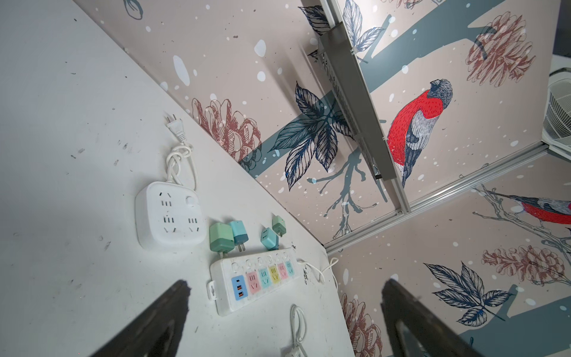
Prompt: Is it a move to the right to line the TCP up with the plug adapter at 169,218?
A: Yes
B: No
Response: B: No

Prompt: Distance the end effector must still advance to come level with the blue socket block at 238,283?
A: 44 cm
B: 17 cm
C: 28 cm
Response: B: 17 cm

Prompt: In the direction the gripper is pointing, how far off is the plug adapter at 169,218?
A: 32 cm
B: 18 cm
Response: B: 18 cm

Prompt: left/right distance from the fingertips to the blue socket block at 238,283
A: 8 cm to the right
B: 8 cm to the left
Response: B: 8 cm to the left

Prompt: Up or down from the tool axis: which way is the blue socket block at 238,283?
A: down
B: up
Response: A: down

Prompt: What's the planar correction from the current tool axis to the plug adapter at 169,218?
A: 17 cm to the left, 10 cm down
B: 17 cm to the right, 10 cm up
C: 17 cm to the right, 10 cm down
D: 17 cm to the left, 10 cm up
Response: A: 17 cm to the left, 10 cm down

